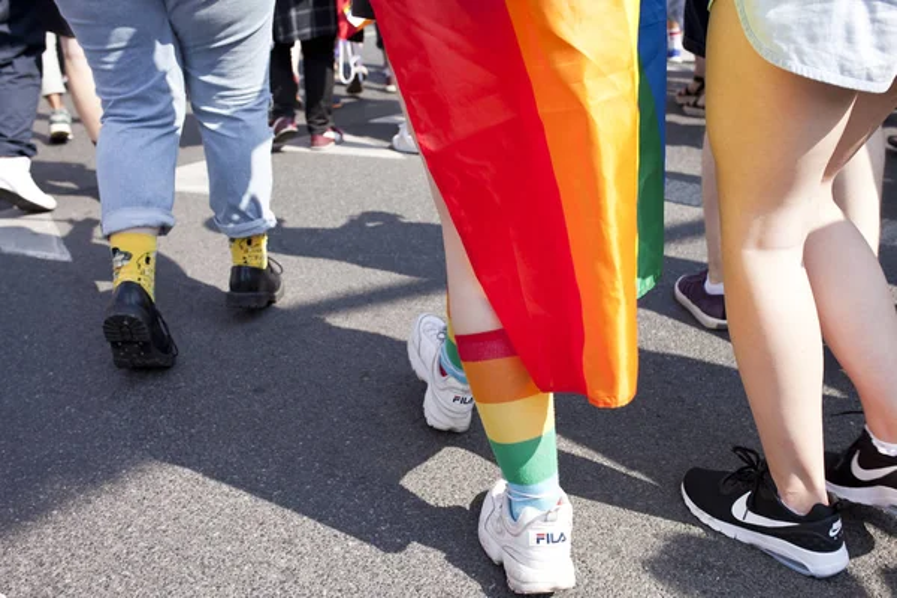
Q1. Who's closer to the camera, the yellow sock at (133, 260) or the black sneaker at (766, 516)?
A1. black sneaker

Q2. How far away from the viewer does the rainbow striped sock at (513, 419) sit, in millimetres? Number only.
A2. 2099

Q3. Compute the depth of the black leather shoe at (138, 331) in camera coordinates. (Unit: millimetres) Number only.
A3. 2615

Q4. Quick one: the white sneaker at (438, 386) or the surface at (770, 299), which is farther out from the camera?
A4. white sneaker at (438, 386)

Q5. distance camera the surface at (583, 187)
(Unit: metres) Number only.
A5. 1.939

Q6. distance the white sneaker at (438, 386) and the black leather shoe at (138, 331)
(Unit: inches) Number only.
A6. 22.9

